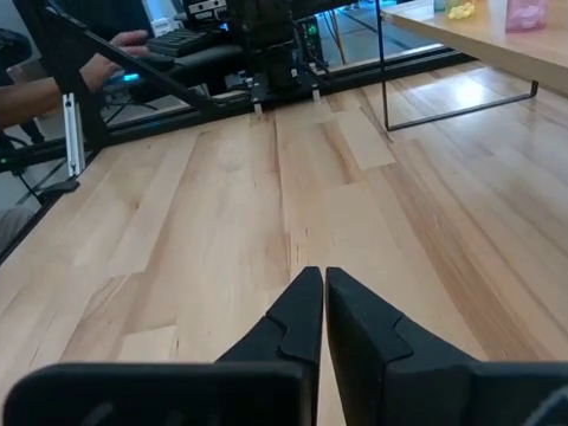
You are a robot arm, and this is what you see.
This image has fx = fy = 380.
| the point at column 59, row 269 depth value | 410 mm |
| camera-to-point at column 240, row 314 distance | 296 mm |
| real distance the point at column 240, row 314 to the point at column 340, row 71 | 565 mm |
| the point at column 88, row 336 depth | 314 mm |
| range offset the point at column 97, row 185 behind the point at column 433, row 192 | 213 mm |
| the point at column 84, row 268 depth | 401 mm |
